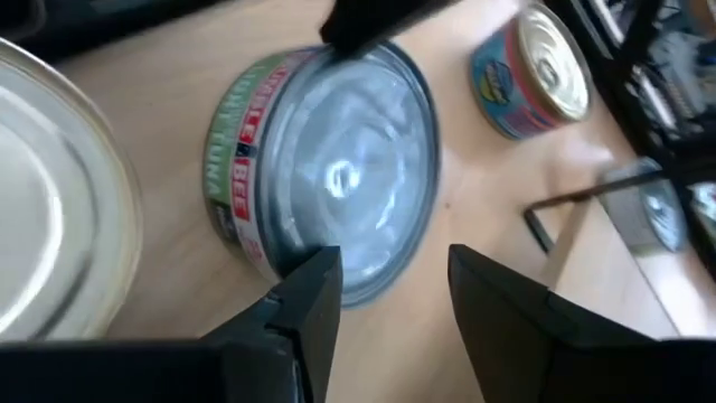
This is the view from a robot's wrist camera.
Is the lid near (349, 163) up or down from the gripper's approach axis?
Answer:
Up.
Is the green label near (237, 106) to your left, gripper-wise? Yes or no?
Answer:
Yes.
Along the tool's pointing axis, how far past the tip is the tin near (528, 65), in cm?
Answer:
About 13.6 centimeters.
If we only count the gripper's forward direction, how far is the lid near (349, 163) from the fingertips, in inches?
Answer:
About 0.7 inches.
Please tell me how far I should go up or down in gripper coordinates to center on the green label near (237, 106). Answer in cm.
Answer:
Up by 4.3 centimeters.
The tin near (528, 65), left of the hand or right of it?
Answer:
Right.
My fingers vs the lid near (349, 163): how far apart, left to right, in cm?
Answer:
Left by 1.2 centimeters.
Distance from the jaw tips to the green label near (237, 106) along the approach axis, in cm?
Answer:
About 2.1 centimeters.
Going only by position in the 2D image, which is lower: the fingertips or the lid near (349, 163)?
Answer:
The fingertips.
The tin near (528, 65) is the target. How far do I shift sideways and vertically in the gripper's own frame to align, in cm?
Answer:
Right by 9.3 centimeters, up by 5.5 centimeters.
